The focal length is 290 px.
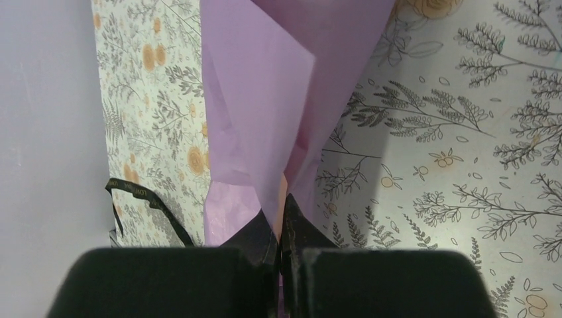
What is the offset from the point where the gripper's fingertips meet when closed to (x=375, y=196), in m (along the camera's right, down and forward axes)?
(0.071, 0.008, 0.070)

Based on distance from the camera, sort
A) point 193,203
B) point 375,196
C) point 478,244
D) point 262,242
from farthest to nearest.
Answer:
point 193,203
point 375,196
point 478,244
point 262,242

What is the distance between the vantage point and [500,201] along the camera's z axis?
166 mm

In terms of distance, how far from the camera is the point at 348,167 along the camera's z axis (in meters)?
0.231

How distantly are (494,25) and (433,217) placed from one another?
0.119 meters

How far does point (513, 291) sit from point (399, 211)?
7.8cm

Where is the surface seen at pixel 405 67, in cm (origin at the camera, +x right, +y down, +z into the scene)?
(8.0, -6.2, 18.8)

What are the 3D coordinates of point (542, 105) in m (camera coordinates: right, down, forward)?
(0.134, -0.029, 0.146)

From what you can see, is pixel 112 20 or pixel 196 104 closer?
pixel 196 104

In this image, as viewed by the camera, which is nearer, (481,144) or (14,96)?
(481,144)

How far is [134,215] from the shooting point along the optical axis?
605 mm

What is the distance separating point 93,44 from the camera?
2.004ft

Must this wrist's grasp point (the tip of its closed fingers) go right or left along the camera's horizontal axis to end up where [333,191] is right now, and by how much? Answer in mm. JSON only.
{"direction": "right", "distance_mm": 43}

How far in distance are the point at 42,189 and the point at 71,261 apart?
213 millimetres

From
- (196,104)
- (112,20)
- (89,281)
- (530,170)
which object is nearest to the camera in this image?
(89,281)

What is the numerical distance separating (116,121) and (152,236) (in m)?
0.240

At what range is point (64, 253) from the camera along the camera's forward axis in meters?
0.697

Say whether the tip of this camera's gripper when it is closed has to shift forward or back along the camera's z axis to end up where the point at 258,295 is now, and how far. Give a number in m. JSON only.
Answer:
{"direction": "back", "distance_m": 0.097}

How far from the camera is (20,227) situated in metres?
0.615

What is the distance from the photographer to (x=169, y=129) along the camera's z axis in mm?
424

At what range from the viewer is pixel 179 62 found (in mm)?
374

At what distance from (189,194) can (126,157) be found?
24.1 centimetres

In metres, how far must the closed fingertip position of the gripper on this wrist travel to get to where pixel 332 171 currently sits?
0.103

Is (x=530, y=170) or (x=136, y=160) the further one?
(x=136, y=160)

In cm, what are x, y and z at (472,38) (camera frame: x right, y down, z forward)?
(10.7, -7.0, 16.0)

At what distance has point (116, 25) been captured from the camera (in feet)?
1.598

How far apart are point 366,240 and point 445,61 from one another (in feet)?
0.462
